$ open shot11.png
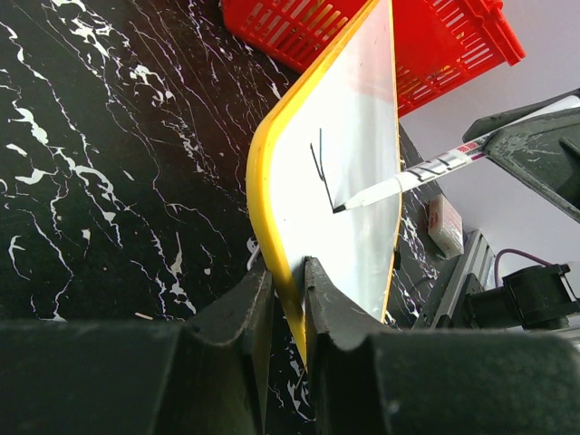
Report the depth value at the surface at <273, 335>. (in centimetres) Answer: 29.3
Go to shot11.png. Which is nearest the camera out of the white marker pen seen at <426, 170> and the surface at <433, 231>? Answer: white marker pen seen at <426, 170>
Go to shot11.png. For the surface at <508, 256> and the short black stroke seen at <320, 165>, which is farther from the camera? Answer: surface at <508, 256>
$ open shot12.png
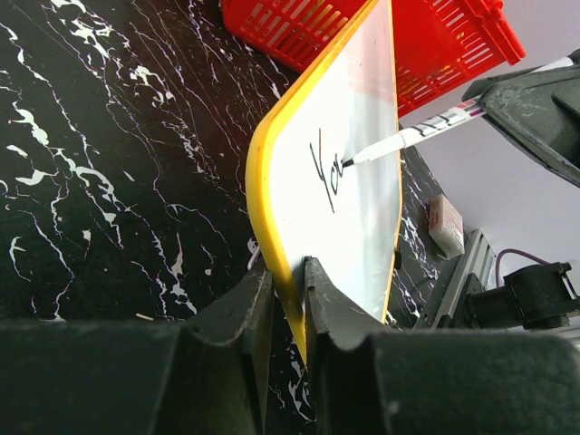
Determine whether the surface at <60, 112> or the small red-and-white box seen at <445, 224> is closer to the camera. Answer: surface at <60, 112>
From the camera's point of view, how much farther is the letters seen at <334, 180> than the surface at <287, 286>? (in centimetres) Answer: 5.5
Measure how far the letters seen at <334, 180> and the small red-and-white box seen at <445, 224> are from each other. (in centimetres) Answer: 48.7
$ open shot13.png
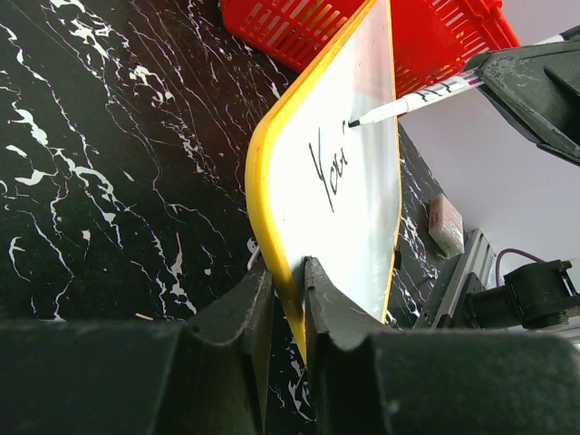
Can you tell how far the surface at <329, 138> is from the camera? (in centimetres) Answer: 17.4
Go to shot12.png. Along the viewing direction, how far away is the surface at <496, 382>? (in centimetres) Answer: 3.0
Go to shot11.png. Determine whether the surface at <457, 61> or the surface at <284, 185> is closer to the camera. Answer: surface at <284, 185>
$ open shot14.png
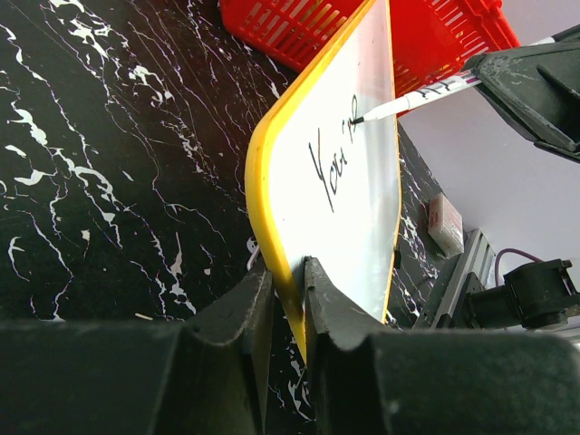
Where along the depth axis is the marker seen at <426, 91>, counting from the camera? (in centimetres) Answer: 21.7
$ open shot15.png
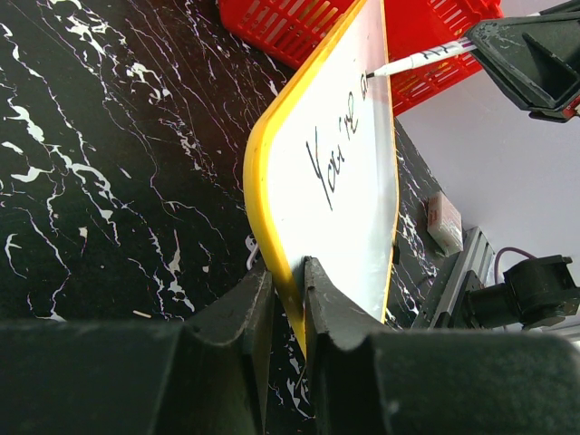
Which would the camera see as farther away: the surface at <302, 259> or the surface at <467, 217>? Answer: surface at <467, 217>
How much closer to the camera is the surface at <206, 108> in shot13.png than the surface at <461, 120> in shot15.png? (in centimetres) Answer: 38.8
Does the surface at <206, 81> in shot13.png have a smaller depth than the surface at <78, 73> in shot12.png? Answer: no
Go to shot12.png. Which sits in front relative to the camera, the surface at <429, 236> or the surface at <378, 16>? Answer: surface at <378, 16>
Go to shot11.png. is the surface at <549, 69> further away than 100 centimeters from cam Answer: no
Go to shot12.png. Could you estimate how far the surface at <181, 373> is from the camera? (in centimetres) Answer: 3.8
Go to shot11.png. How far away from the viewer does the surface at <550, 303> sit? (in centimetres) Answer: 46.5
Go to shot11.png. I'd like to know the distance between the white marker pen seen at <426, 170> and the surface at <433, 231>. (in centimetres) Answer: 46.8
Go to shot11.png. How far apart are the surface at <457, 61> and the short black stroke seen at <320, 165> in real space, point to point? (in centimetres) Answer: 50.0
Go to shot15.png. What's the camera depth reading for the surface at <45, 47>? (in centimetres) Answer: 26.7
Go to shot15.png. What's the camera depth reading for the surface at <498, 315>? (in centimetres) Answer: 51.4
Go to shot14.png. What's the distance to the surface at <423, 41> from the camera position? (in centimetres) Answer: 50.2
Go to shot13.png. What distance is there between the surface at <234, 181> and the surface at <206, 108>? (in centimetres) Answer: 8.6
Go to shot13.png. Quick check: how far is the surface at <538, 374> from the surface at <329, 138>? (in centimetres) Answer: 15.3
